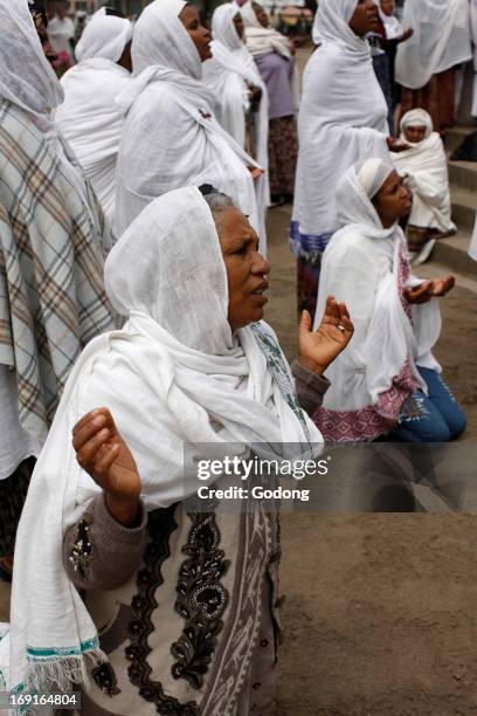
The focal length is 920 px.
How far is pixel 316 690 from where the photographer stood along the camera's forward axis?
2.86m

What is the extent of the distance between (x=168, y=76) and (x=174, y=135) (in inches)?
14.8

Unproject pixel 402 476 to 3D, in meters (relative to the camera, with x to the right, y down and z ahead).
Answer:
(0.72, 0.52, 4.06)

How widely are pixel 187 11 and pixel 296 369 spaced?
112 inches

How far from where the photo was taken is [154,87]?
4.17m

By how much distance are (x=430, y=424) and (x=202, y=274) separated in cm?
269

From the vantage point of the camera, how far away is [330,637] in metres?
3.09

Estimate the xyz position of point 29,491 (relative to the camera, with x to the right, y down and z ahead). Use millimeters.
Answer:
(-396, 254, 1751)

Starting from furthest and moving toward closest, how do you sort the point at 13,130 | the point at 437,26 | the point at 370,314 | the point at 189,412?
the point at 437,26 > the point at 370,314 > the point at 13,130 > the point at 189,412

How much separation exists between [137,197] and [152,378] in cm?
254

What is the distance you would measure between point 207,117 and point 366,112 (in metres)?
1.35

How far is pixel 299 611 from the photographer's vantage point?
322 cm

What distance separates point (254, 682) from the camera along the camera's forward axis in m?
2.13

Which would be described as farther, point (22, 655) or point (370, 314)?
point (370, 314)

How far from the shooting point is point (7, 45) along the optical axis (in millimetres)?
2764

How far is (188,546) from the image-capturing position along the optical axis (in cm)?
181

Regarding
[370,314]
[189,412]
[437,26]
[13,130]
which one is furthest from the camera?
[437,26]

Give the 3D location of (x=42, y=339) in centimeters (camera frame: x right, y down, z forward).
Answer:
(-62, -6, 293)

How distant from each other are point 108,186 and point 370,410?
6.35ft

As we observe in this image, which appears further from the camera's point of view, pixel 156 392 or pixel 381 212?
pixel 381 212

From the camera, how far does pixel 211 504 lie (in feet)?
5.92

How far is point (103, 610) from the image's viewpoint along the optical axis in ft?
6.04

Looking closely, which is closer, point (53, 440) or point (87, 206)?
point (53, 440)
